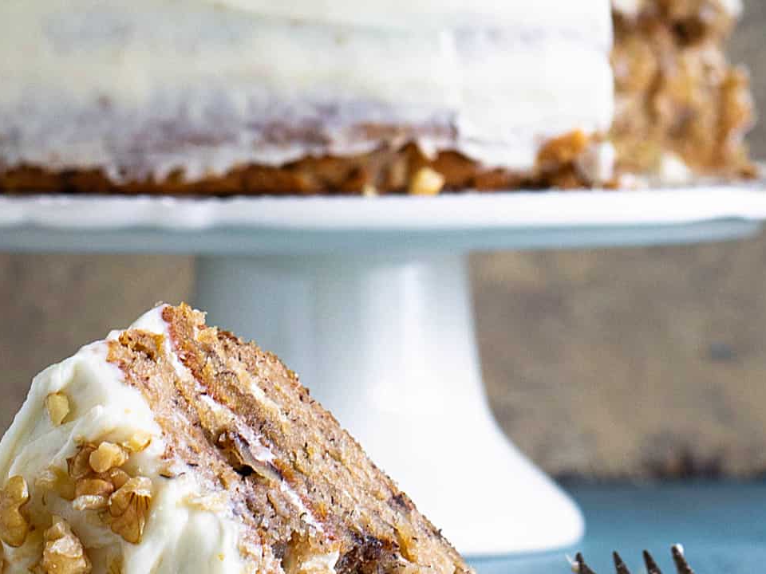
Query: The cake stand base: how long in inches? Return JSON.
Result: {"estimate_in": 5.3}
